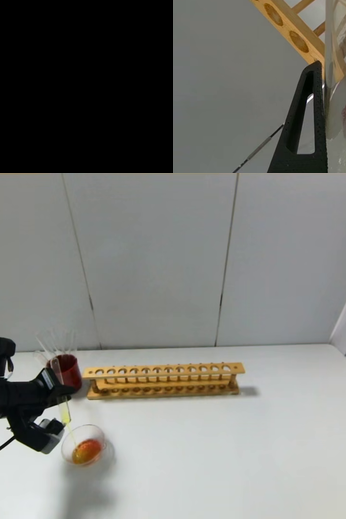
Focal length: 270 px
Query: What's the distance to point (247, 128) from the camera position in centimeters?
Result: 42cm
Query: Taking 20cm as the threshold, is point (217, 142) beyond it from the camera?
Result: yes
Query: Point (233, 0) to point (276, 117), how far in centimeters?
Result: 20cm
